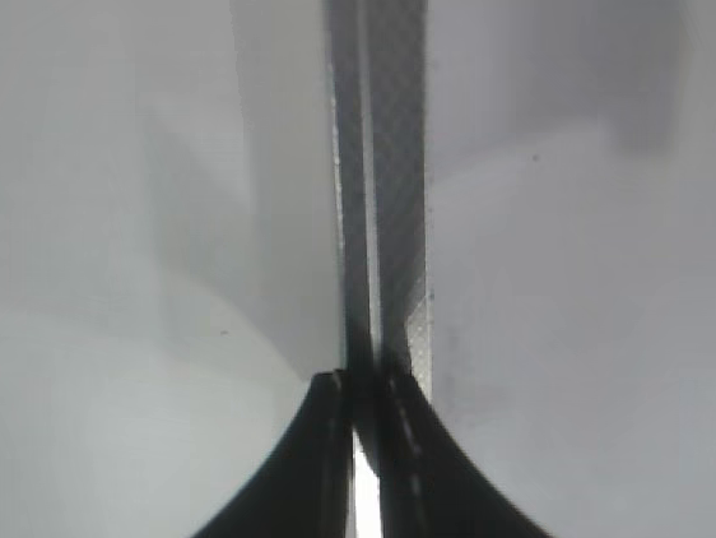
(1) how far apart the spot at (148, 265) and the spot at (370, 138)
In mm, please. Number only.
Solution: 47
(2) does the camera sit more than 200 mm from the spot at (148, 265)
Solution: No.
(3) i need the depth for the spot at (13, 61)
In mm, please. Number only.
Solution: 105
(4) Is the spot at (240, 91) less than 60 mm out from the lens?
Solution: No.
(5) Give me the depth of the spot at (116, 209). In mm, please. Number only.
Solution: 112
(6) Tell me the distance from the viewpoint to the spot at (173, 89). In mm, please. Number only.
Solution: 107
